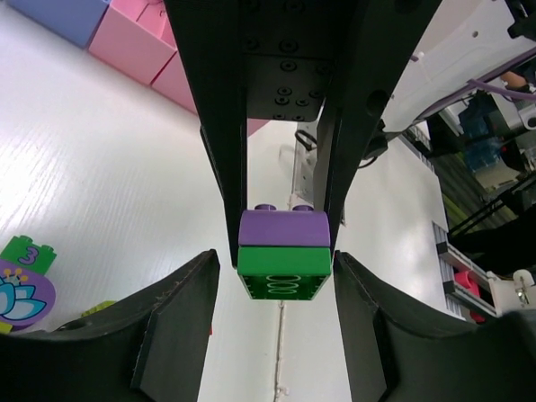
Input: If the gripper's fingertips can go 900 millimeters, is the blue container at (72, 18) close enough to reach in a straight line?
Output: yes
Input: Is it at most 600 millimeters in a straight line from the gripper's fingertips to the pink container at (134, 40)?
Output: yes
